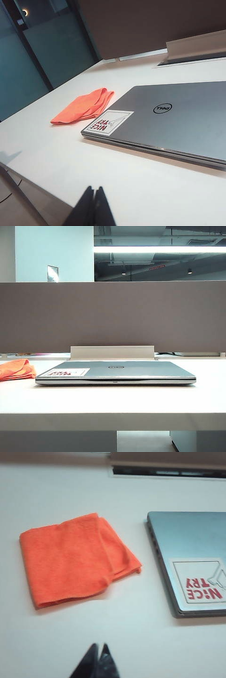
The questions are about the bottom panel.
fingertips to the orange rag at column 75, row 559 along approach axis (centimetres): 24.5
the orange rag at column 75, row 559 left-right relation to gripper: left
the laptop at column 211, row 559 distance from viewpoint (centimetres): 36.9
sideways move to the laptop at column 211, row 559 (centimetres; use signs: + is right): 15.4
